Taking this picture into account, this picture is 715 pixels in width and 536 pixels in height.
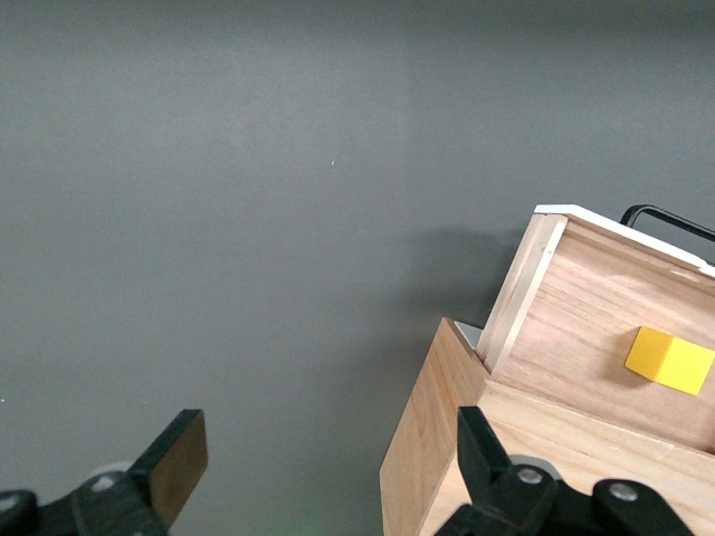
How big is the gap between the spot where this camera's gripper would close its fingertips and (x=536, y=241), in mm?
353

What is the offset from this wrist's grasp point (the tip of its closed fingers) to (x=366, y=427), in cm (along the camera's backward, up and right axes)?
(-47.1, -16.5, 1.9)

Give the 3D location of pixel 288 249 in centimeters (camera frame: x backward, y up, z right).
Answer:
(-58.0, 3.1, -9.6)

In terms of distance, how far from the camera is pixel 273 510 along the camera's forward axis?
0.666m

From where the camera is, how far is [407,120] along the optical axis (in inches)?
21.45

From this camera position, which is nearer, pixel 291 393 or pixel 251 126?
pixel 251 126

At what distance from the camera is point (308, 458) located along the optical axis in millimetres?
646

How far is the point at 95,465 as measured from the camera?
2.132 ft

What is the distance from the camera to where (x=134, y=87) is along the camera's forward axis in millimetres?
538

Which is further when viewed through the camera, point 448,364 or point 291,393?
point 291,393

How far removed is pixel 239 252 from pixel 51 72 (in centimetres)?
31.8

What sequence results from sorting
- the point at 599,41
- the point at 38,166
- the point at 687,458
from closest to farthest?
the point at 687,458, the point at 599,41, the point at 38,166

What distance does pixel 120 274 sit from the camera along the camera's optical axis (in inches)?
23.14

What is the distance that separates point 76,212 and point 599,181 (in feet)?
2.261

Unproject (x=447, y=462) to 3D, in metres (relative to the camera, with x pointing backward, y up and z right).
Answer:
(-0.413, -0.182, 0.083)

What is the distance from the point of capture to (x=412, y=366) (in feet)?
2.017

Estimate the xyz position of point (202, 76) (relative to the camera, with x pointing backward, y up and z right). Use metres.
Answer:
(-0.535, 0.244, -0.197)

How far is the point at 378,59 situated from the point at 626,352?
0.448 meters

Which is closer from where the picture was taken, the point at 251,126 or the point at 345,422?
the point at 251,126

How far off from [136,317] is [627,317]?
61.8 cm

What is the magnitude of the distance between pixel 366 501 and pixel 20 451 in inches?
20.73

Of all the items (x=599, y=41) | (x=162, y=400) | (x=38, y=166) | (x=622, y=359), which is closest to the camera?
(x=622, y=359)

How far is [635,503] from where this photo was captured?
9.2cm

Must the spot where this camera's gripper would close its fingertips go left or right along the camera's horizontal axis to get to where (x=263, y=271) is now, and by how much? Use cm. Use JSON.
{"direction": "left", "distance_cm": 12.2}

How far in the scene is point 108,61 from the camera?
532 millimetres

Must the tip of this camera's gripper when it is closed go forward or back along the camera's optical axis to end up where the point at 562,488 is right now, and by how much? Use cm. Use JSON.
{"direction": "back", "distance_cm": 5.8}

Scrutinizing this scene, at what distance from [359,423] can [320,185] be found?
346 millimetres
